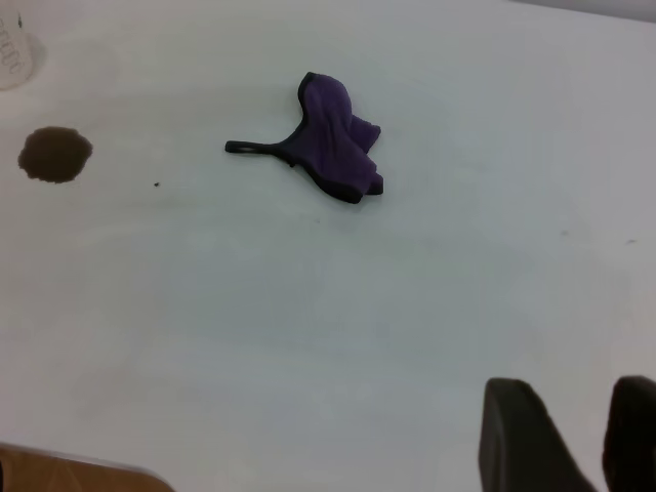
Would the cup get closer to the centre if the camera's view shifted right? no
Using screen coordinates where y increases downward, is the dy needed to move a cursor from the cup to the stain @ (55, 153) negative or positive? positive
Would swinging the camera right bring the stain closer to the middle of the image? no
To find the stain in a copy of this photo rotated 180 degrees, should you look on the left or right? right
